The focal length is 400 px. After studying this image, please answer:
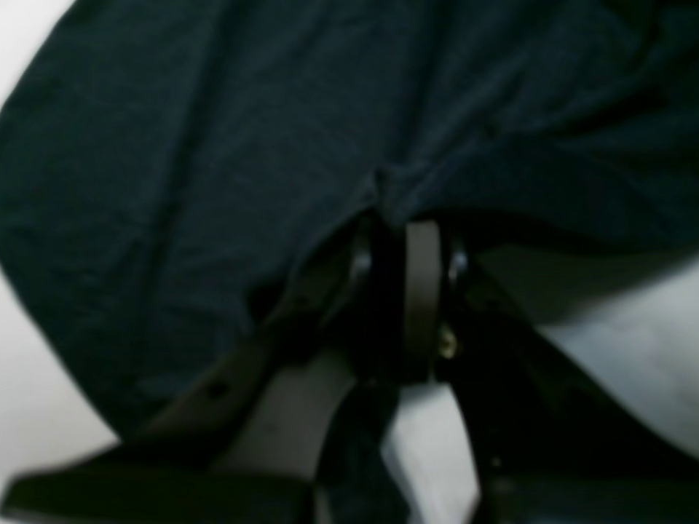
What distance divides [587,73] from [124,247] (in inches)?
10.03

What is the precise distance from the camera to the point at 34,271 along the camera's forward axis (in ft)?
0.914

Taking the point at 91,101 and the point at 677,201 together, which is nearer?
the point at 677,201

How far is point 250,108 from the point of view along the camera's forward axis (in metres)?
0.213

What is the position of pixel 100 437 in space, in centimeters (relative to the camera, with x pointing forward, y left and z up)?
(27.3, 15.8, -11.3)

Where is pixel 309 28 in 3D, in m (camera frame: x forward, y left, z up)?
(0.197, 0.019, 0.114)

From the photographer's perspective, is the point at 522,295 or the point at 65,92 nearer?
the point at 522,295

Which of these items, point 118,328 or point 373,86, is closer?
point 373,86

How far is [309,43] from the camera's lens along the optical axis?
0.198 metres

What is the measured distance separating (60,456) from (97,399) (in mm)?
59

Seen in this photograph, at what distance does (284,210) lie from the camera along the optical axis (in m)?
0.212

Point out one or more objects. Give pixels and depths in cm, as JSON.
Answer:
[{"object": "table", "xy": [689, 327], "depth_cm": 15.4}, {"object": "t-shirt", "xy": [215, 109], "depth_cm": 22.0}]

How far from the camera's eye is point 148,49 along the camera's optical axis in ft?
0.744

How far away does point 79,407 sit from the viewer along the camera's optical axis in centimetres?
27.7

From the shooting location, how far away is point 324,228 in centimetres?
20.5

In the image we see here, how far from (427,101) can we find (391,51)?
1.26 inches

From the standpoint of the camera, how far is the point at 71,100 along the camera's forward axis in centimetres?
25.3

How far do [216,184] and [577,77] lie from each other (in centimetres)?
18.1
